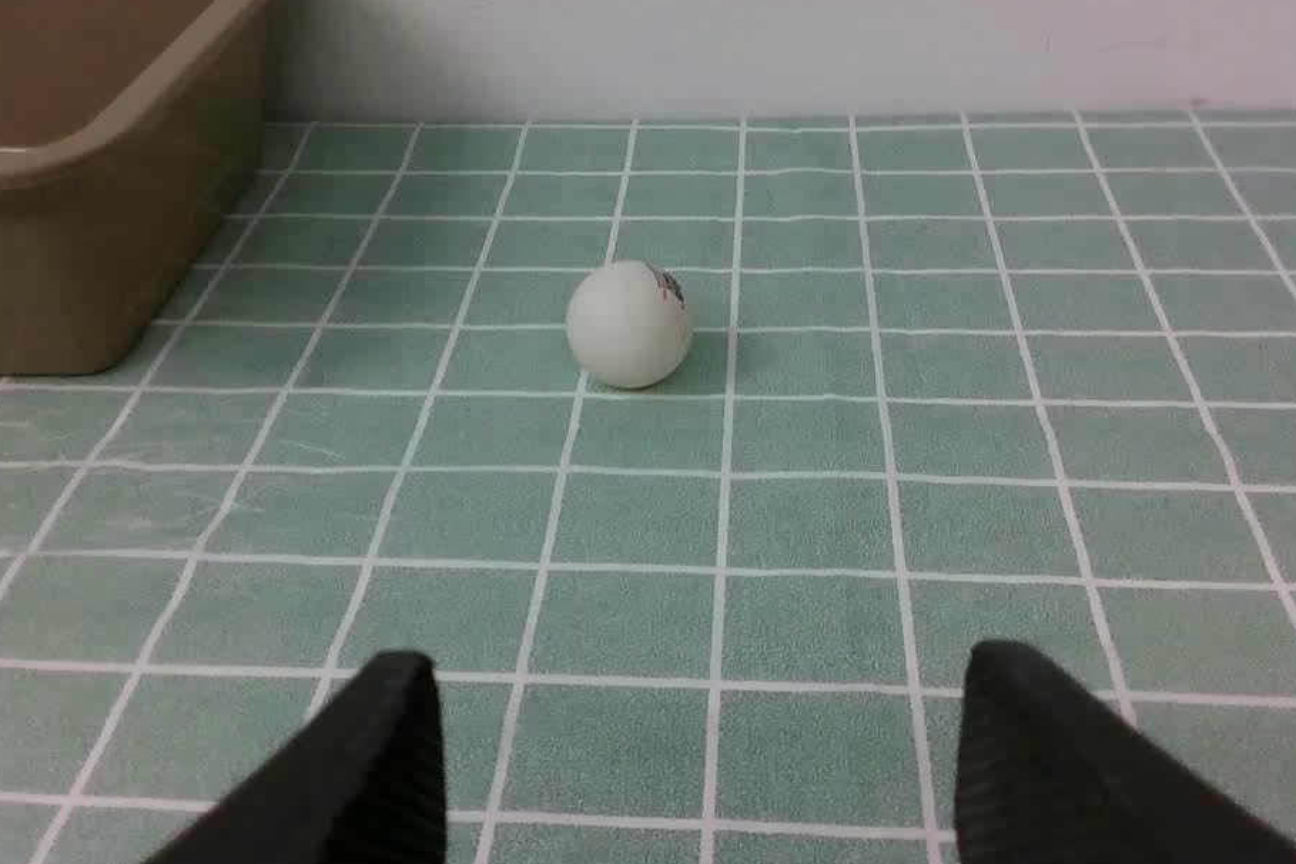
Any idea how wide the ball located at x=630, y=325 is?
40 millimeters
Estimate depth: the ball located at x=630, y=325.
401 millimeters
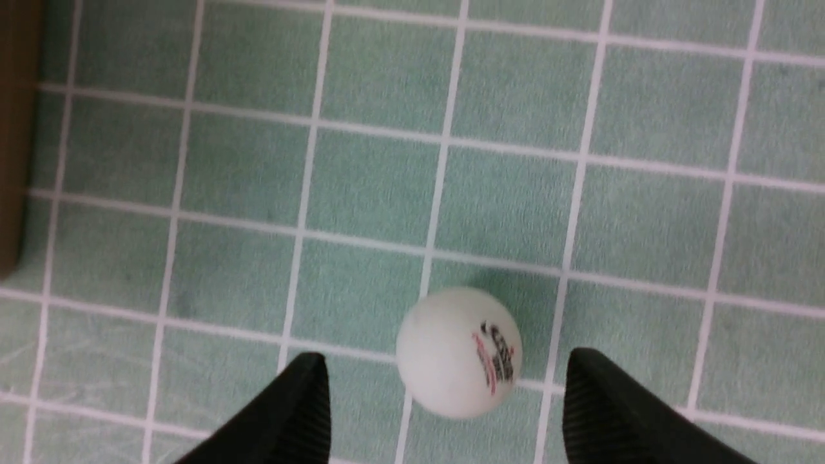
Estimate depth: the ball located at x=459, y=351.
173 millimeters
